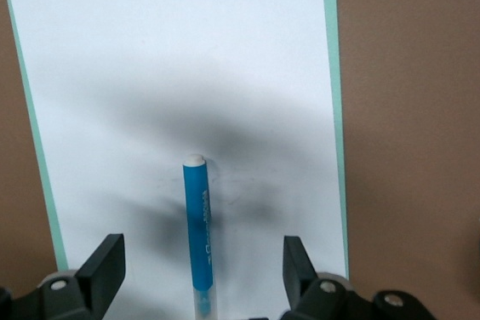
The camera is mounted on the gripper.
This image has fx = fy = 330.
Operator question: how far should I jog the arm left/right and up/down to center on the blue marker near (195, 169)? Tell me briefly.
=> 1.1 cm left and 2.5 cm up, then it's aligned.
Estimate the camera's range to the blue marker near (195, 169). Tell me briefly.
=> Approximately 22.4 cm.
